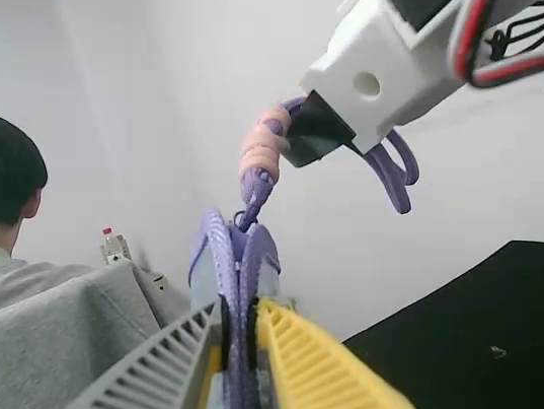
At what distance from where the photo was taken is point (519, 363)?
0.40 meters

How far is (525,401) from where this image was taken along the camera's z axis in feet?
1.16

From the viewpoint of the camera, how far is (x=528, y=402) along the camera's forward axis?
351 millimetres

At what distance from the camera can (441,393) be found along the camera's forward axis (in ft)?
1.28

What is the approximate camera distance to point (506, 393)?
36.8 centimetres

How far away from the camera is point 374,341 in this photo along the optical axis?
19.88 inches

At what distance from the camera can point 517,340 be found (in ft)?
1.41

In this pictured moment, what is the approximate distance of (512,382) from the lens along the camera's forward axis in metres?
0.38

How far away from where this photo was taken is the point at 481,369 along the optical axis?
0.41m
